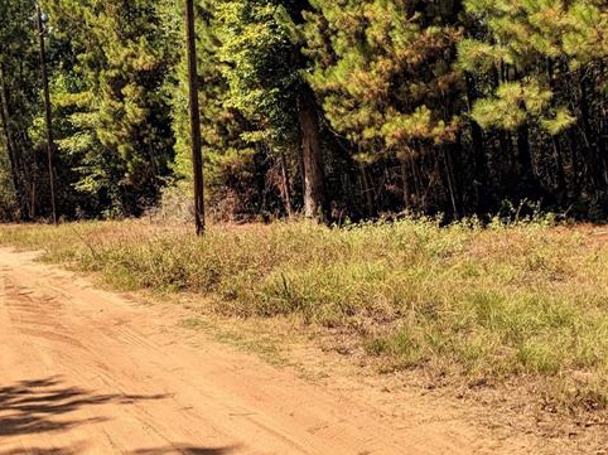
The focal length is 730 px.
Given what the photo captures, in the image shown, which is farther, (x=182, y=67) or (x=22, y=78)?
(x=22, y=78)

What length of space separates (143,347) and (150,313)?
216 cm

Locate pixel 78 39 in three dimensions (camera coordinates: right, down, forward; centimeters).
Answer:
(-1153, -968, 3721)

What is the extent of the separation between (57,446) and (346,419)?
2218 millimetres

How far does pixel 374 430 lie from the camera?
18.9ft

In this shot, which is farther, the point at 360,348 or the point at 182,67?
the point at 182,67

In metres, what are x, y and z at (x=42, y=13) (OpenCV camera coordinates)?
(-14.65, -12.06, 40.61)

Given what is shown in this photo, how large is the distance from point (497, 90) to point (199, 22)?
12.6m

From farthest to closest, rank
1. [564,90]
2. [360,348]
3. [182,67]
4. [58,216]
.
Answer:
[58,216], [182,67], [564,90], [360,348]

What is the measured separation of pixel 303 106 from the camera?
72.1 feet

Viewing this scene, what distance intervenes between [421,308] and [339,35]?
484 inches

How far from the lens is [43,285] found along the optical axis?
1515 cm

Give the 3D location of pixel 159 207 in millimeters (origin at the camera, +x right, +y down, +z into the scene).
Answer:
(-6029, -902, 30902)

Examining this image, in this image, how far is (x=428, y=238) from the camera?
1449 centimetres

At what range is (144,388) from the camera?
7.18 m

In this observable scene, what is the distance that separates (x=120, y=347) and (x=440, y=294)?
402cm

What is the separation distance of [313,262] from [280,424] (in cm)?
614

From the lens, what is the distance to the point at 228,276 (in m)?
12.0

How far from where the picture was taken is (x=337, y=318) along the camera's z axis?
9.20 meters

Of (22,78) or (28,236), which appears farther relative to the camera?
(22,78)

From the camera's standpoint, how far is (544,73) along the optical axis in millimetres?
17557

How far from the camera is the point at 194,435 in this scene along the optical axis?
19.2 feet

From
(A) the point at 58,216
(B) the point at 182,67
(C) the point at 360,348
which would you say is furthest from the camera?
(A) the point at 58,216
